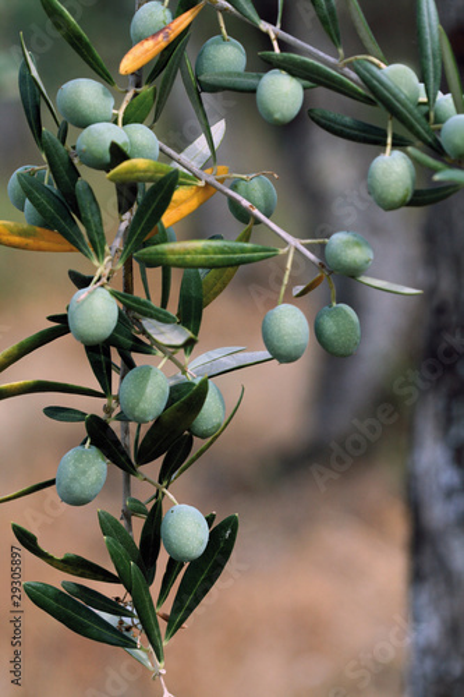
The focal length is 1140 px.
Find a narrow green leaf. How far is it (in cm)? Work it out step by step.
Location: (205, 254)
Endpoints: (134, 255), (279, 251)
Apparent size = sqrt((279 - 134)^2 + (255 - 251)^2) = 145 px
Actual size: about 4.9 cm
Depth = focal length * actual size / apparent size = 1140 * 4.9 / 145 = 38.5 cm
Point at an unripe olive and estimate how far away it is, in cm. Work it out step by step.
Location: (81, 476)
Endpoints: (68, 503), (94, 446)
Apparent size = sqrt((94 - 68)^2 + (503 - 446)^2) = 63 px
Actual size: about 2.2 cm
Depth = focal length * actual size / apparent size = 1140 * 2.2 / 63 = 39.8 cm
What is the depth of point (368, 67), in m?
0.368
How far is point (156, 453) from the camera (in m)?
0.427
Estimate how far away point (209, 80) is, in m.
0.413
